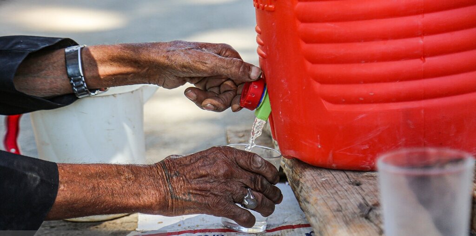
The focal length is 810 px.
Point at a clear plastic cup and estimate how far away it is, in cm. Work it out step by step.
Pixel: (259, 218)
Endpoints: (245, 232), (265, 146)
Apparent size = sqrt((265 - 245)^2 + (232 - 146)^2) = 88 px
True size ≈ 10.7 cm
Depth = focal length * true size / apparent size = 810 * 10.7 / 88 = 98.5 cm
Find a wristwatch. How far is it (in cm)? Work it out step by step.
Pixel: (77, 72)
Endpoints: (69, 46), (85, 96)
Apparent size = sqrt((85 - 69)^2 + (96 - 46)^2) = 52 px
True size ≈ 6.7 cm
Depth = focal length * true size / apparent size = 810 * 6.7 / 52 = 104.4 cm
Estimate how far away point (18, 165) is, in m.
0.829
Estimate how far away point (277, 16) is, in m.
0.852
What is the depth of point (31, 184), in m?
0.829
